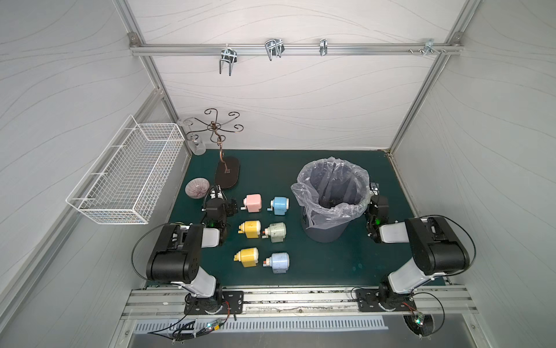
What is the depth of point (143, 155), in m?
0.777
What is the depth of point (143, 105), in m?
0.855
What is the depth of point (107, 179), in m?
0.639
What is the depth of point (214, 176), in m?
1.096
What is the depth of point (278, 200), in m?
0.930
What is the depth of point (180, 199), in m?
1.032
